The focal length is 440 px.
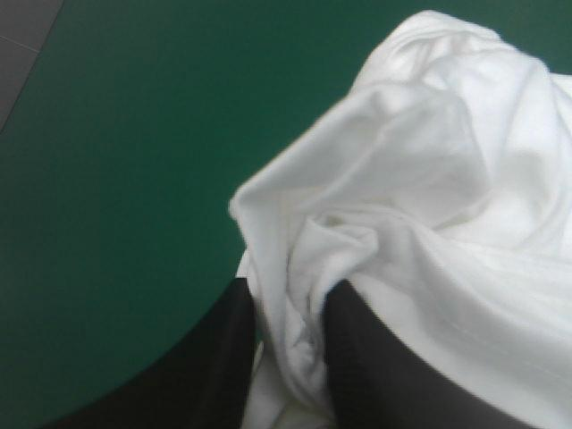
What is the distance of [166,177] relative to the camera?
287 millimetres

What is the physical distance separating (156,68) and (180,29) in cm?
3.2

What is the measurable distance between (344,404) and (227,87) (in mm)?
216

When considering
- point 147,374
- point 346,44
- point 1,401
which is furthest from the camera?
point 1,401

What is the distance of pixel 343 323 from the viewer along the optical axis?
0.094 meters

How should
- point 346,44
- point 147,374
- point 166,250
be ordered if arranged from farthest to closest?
point 166,250 → point 346,44 → point 147,374

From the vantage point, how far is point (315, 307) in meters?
0.113

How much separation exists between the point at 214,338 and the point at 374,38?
7.03 inches

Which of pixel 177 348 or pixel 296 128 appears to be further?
pixel 296 128

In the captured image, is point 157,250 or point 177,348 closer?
point 177,348

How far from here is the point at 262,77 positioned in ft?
0.844

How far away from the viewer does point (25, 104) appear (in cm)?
42.1

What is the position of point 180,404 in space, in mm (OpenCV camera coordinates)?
(-15, 30, 64)

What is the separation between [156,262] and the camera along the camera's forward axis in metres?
0.275

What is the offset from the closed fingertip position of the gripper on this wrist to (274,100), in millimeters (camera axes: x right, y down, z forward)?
(-7, -85, 126)

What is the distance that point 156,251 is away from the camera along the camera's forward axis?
0.277m

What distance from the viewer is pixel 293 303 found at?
0.117 metres

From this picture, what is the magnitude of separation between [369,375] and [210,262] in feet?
0.609

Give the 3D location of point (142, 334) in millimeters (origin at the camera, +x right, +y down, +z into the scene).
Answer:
(-85, 84, 266)

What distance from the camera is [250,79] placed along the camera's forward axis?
0.262 meters

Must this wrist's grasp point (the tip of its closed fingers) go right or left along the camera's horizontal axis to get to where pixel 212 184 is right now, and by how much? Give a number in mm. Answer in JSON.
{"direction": "left", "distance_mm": 45}

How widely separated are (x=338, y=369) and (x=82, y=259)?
267 mm

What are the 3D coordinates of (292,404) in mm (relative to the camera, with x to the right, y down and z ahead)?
(2, 56, 117)

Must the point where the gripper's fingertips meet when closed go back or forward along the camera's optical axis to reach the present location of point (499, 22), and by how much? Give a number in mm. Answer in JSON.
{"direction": "forward", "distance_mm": 63}

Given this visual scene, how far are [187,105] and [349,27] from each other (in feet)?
0.389

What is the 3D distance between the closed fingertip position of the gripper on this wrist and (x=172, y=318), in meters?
0.155

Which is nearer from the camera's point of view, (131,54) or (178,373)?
(178,373)
